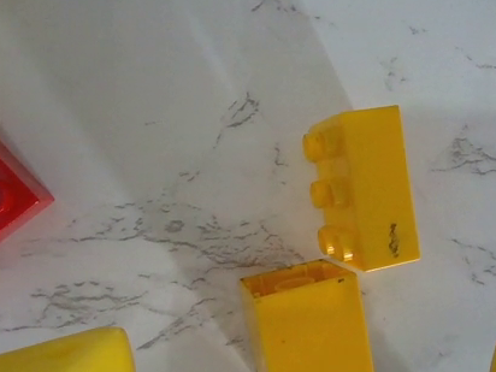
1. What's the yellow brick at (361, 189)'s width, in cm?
~3.3cm
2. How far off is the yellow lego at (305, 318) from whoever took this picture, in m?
~0.136m
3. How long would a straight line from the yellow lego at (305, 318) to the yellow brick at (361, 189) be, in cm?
~4.1cm
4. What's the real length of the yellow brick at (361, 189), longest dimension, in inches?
~1.9in
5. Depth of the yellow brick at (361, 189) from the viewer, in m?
~0.140m
